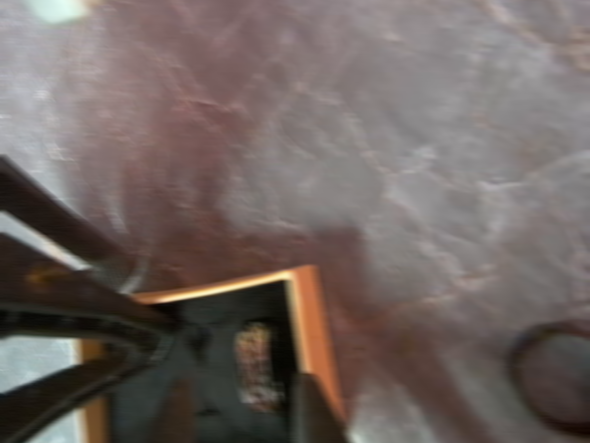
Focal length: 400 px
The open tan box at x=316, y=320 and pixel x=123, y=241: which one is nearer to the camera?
The open tan box at x=316, y=320 is nearer the lens.

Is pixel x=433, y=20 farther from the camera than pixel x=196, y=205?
No.

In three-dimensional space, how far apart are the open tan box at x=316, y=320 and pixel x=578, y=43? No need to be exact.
It comes to 0.10 metres.

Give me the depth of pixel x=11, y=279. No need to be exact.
The camera is 0.07 metres from pixel x=11, y=279.

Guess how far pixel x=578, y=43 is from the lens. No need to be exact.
0.11 metres.

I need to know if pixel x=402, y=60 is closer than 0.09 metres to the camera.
No.

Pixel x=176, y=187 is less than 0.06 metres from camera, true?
No.

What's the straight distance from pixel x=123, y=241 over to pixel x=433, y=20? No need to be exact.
roughly 0.13 metres

